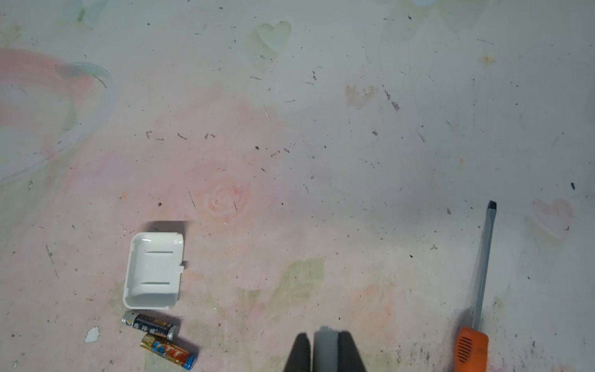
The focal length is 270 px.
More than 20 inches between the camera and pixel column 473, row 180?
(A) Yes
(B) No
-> (B)
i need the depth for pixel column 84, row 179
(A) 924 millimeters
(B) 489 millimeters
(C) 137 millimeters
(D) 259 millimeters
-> (D)
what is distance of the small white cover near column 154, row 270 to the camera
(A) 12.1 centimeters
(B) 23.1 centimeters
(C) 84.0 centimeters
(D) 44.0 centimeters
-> (B)
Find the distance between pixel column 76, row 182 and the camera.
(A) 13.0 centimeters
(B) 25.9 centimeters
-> (B)
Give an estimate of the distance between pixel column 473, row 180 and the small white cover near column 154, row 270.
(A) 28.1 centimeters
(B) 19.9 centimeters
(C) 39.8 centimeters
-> (A)
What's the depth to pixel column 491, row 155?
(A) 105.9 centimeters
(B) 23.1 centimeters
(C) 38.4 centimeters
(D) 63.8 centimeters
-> (B)
